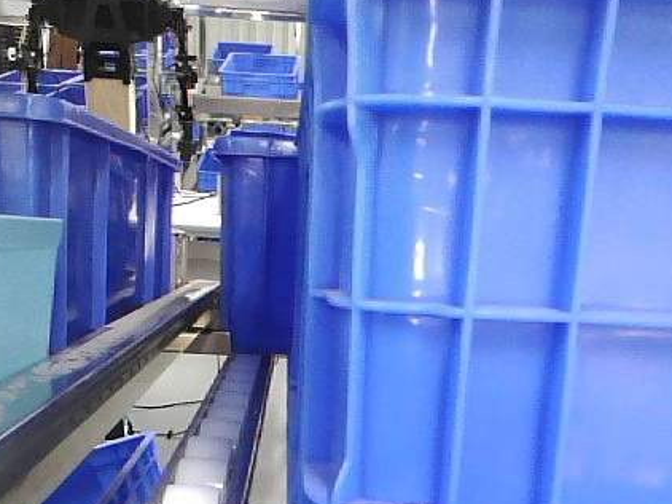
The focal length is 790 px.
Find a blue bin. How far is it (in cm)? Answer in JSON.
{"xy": [258, 165], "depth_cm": 60.8}
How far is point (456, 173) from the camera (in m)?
0.205
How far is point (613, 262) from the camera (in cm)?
21.3
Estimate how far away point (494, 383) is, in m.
0.218
